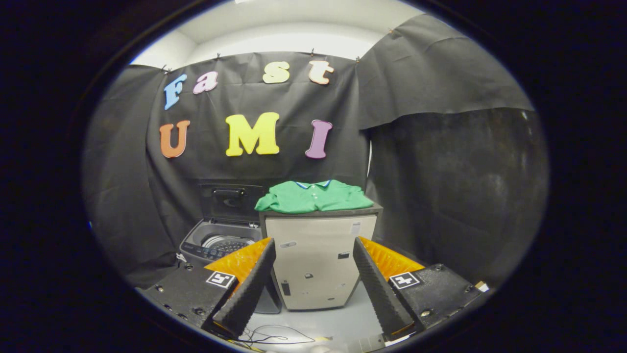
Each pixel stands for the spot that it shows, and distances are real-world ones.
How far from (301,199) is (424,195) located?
554mm

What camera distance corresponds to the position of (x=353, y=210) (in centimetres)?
46.6

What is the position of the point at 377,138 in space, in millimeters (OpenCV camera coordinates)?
(388, -331, 957)

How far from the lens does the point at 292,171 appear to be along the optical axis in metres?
1.08

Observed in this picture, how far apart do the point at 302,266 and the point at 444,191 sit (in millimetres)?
638

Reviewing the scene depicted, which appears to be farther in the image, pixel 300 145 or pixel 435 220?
pixel 300 145

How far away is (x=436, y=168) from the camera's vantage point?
527 millimetres

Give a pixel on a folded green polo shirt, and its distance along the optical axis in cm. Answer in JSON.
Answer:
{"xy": [314, 197], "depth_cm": 53.2}

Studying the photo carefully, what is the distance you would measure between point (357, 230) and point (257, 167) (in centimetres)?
80.0

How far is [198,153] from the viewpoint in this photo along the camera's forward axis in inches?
34.88

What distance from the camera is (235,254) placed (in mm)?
108

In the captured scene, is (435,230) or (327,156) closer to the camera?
(435,230)

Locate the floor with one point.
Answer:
[318, 323]

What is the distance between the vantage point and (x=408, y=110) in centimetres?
52.9

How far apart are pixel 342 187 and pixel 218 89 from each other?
1.12 meters

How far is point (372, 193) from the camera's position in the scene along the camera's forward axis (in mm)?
1071

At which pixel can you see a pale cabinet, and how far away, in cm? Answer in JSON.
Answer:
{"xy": [318, 260], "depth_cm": 49.6}

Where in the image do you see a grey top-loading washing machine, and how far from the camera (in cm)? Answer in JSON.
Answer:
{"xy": [215, 244], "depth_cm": 67.3}

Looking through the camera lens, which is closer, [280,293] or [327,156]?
[280,293]

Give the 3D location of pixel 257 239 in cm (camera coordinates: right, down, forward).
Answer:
(-30.0, 32.0, 71.7)

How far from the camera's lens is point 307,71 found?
0.88 metres

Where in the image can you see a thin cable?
(274,337)
